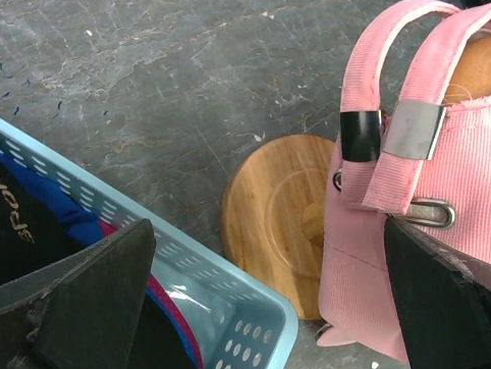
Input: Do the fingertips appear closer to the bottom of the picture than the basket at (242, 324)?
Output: no
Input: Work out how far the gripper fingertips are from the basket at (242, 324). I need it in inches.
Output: 6.2 inches
